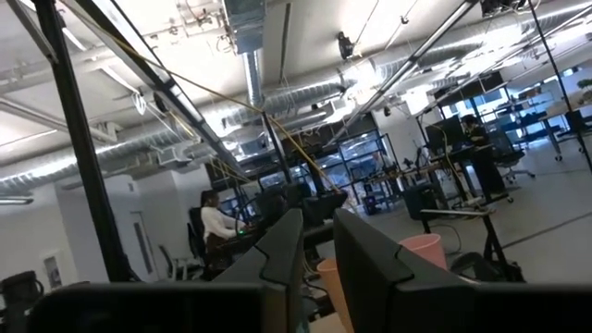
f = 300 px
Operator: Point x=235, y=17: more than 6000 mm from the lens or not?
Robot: no
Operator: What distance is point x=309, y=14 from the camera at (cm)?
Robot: about 360.4 cm
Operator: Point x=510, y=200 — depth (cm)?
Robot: about 427.9 cm
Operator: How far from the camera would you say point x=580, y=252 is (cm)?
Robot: about 240.0 cm
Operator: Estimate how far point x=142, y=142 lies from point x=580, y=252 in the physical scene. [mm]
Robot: about 5629 mm
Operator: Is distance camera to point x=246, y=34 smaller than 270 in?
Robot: yes
